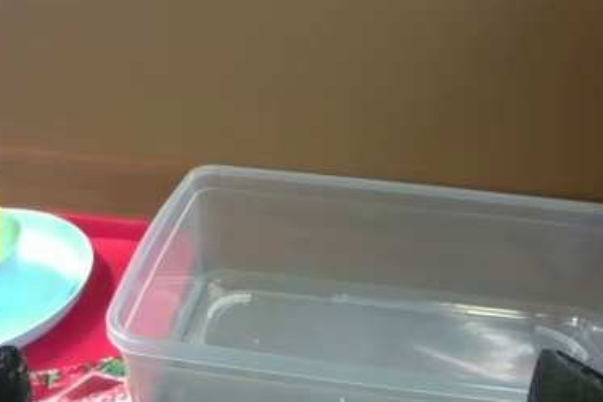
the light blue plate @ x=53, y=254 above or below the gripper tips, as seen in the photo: above
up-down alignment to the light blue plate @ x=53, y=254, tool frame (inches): down 6.1
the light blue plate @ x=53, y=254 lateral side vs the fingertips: left
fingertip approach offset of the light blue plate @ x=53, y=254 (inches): 11.1
